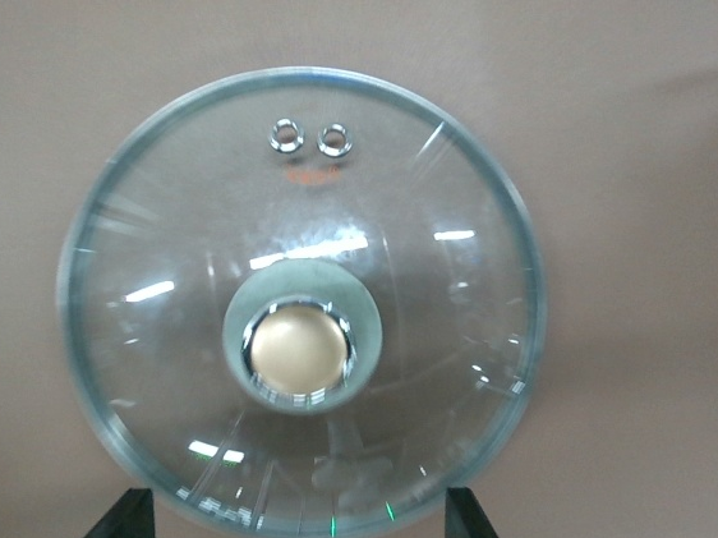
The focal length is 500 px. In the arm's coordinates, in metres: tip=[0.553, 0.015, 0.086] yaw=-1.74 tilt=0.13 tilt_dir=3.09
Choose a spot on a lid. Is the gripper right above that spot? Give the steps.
Lid: at (300, 293)
Spot straight below the gripper: (309, 393)
Error right in the image ≈ 0.000 m
Error up in the image ≈ 0.061 m
Image right, in the arm's axes = (cos(yaw), sin(yaw)) = (cos(-1.74), sin(-1.74)) = (-0.168, -0.986)
Image up, in the arm's axes = (-sin(yaw), cos(yaw)) = (0.986, -0.168)
Move = error right × image right + error up × image up = 0.000 × (-0.168, -0.986) + 0.061 × (0.986, -0.168) = (0.060, -0.010) m
Target = tip + move = (0.553, 0.015) + (0.060, -0.010) = (0.613, 0.005) m
Length of the move = √(0.060² + (-0.010)²) = 0.061 m
Lined up (within 0.02 m)? 0.061 ≥ 0.02, so no
